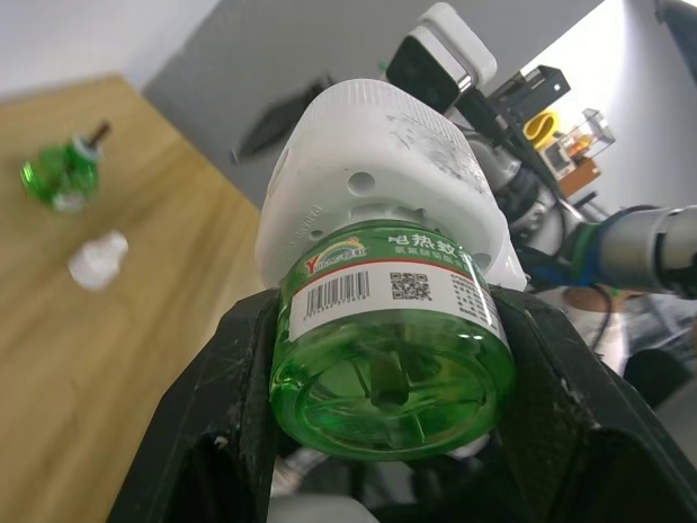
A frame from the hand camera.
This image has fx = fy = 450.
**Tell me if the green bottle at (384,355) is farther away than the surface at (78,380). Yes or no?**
No

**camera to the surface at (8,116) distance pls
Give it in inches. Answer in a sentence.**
Relative to the camera, the surface at (8,116) sits at a depth of 14.4 inches.

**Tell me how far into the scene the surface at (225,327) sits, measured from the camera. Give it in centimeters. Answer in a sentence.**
Seen from the camera, the surface at (225,327) lies at a depth of 7.4 centimeters.

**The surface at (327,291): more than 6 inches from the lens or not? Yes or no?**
No

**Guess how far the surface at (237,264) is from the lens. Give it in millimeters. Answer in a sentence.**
The depth of the surface at (237,264) is 494 millimeters.

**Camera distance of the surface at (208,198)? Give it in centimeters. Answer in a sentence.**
The estimated depth of the surface at (208,198) from the camera is 53.1 centimeters.

